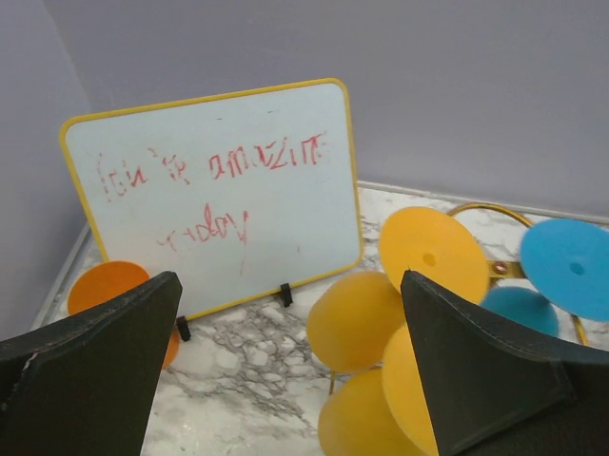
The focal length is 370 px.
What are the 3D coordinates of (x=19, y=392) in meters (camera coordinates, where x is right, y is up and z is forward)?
(-0.052, -0.029, 0.066)

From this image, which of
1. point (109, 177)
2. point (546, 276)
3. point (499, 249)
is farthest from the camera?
point (499, 249)

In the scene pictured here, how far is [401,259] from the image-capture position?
8.91 inches

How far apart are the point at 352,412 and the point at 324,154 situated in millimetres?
346

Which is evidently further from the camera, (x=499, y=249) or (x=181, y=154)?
(x=499, y=249)

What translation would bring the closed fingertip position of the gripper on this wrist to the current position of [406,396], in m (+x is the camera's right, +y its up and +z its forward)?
(0.056, -0.063, 0.035)

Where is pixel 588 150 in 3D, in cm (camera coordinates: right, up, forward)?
(47.6, 13.9, 62.5)

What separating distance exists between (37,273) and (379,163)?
0.58m

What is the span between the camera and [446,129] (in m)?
0.61

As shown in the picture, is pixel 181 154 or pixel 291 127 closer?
pixel 181 154

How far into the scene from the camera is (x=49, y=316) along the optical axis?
0.54 metres

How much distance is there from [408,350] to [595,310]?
0.12 m

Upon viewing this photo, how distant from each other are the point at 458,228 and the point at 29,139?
551 millimetres

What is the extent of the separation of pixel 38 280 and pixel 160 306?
1.778 ft

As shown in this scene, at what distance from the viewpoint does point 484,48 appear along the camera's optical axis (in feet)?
1.64

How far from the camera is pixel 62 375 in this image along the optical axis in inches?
3.05

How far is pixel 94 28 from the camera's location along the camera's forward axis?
520 mm

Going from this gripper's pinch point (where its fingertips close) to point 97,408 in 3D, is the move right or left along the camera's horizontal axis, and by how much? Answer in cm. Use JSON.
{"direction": "left", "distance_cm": 4.5}

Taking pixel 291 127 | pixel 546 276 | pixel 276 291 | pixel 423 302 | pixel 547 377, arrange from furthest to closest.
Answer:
1. pixel 276 291
2. pixel 291 127
3. pixel 546 276
4. pixel 423 302
5. pixel 547 377

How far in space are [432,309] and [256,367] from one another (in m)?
0.44

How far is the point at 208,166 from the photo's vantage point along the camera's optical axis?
462mm

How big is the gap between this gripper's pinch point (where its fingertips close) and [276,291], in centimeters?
40.6

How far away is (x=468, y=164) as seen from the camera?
26.54 inches

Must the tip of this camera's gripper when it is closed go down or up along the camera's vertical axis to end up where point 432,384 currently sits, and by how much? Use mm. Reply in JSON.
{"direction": "down", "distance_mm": 28}

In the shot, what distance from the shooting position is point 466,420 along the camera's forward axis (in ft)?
0.30

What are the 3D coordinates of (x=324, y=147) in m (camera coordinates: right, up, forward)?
(0.024, 0.116, 0.509)

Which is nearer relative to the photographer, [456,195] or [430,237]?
[430,237]
